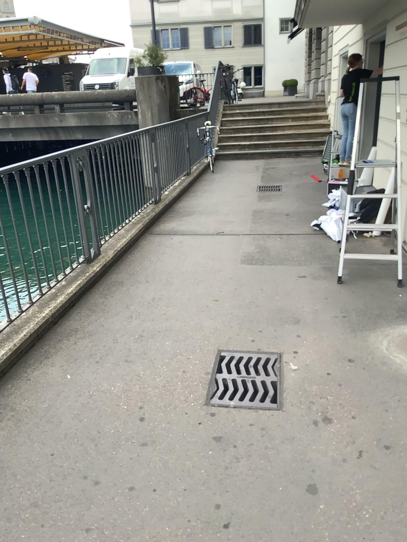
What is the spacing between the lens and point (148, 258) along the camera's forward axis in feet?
14.7

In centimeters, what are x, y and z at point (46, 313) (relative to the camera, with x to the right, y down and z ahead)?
(-109, 34, 313)

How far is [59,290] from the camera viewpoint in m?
3.44

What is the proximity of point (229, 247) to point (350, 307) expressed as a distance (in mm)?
1656

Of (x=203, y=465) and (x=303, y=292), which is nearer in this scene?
(x=203, y=465)

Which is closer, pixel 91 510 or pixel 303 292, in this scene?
pixel 91 510

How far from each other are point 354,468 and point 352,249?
2522mm

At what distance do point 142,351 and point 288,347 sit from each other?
3.06 ft

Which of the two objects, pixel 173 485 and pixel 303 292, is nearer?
pixel 173 485

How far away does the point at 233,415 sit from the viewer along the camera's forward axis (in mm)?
2279

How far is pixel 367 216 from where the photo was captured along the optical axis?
373cm

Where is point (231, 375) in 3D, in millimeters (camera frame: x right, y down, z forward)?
(166, 639, 2611)

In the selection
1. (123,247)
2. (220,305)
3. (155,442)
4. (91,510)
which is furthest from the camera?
(123,247)

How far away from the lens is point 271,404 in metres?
2.35

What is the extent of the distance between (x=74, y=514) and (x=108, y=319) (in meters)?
1.65

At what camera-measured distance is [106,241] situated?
14.9ft

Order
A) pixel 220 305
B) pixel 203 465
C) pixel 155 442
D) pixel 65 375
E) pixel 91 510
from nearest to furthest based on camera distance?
pixel 91 510, pixel 203 465, pixel 155 442, pixel 65 375, pixel 220 305

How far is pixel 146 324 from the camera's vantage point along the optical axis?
3.20m

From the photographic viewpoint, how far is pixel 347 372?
2.55 m

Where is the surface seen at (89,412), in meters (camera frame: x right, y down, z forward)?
(-0.59, 0.77, 2.33)

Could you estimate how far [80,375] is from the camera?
2.64 metres

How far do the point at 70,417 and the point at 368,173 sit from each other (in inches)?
114

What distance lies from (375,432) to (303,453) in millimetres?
377
